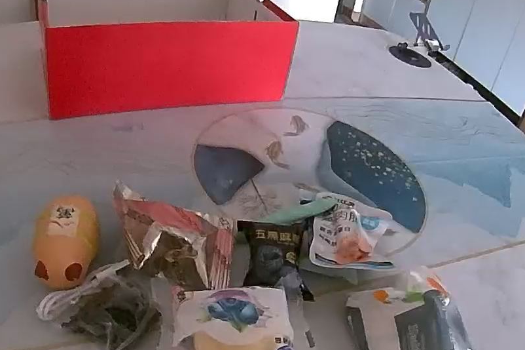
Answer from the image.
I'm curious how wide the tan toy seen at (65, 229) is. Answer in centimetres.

4.7 centimetres

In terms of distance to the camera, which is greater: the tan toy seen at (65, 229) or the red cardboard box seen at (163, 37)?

the red cardboard box

